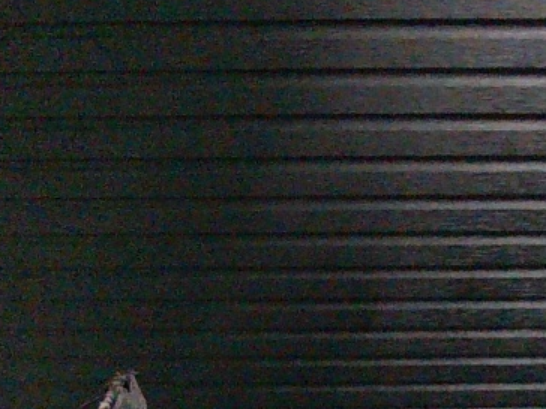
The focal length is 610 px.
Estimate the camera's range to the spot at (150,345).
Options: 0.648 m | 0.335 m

0.335 m

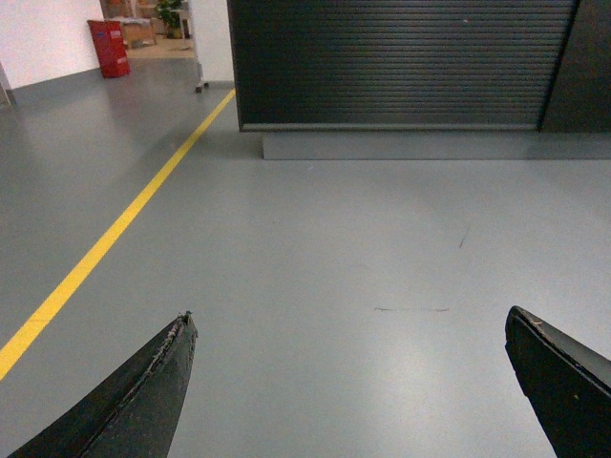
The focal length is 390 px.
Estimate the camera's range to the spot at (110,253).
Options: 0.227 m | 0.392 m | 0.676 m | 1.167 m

1.167 m

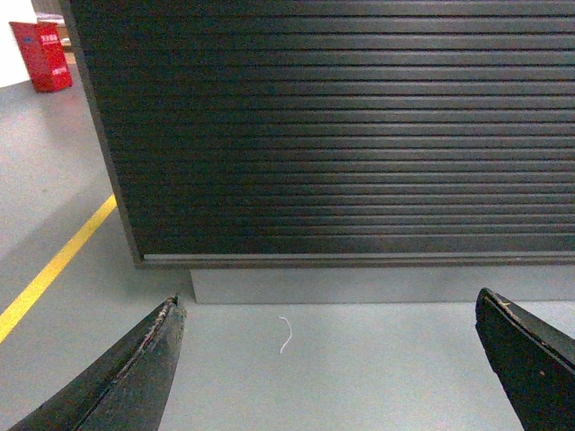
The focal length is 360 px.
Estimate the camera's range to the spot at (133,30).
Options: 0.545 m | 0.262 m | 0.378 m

0.545 m

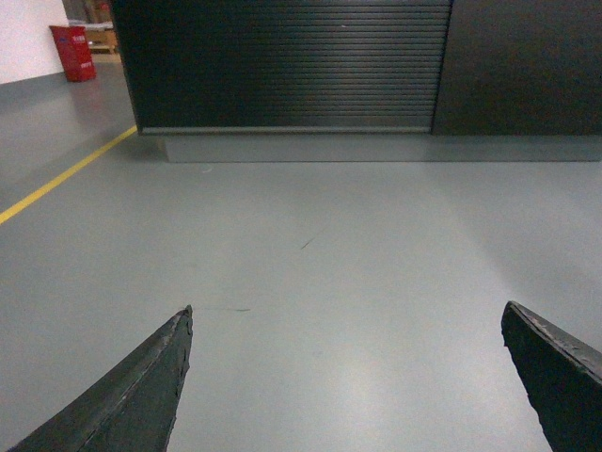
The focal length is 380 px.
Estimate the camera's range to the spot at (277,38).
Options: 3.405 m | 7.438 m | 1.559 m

1.559 m

